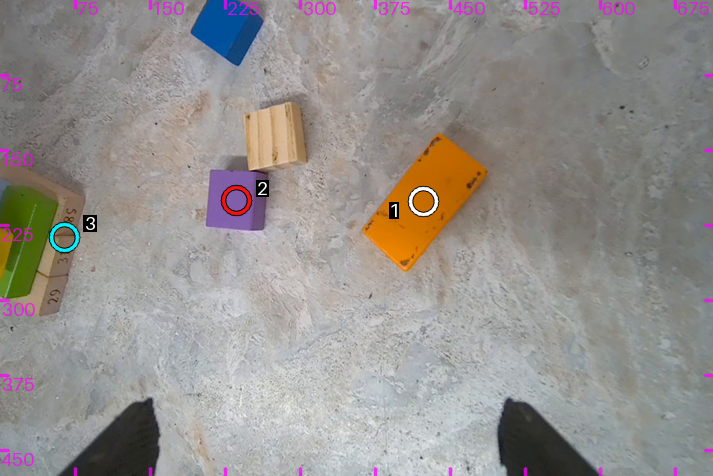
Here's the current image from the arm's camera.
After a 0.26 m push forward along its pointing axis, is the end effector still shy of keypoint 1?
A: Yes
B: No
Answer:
B
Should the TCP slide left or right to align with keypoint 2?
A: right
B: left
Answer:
B
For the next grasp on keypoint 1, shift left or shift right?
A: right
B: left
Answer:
A
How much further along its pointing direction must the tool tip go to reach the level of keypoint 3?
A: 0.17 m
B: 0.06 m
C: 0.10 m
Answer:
A
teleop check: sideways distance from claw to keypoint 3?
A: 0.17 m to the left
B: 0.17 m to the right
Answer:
A
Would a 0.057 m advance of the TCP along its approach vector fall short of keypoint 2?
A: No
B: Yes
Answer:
B
